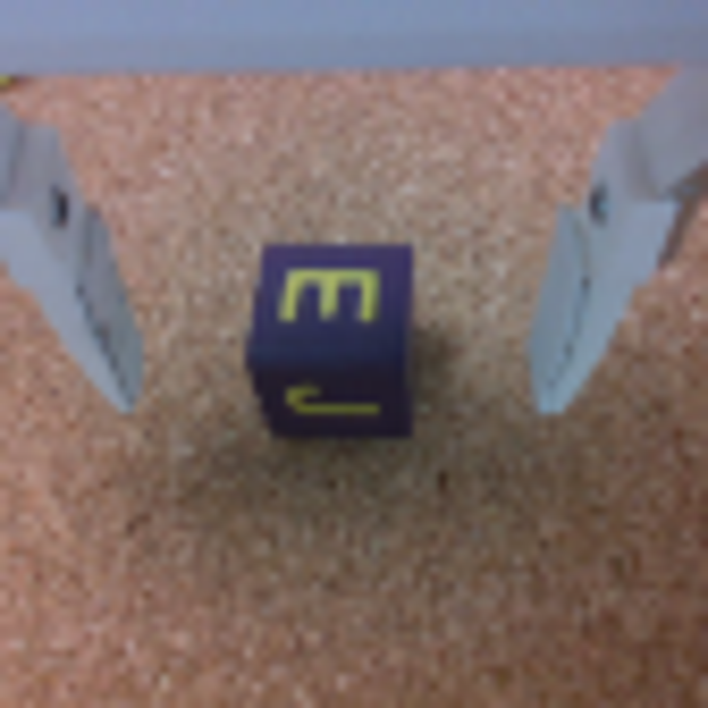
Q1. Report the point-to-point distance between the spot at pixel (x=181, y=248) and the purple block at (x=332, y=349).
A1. 8.9 centimetres

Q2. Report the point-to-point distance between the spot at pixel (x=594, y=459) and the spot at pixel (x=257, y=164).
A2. 13.4 centimetres

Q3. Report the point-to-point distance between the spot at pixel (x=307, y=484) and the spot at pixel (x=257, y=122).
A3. 12.8 centimetres

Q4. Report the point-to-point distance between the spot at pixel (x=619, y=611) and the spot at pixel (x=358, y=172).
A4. 14.3 centimetres

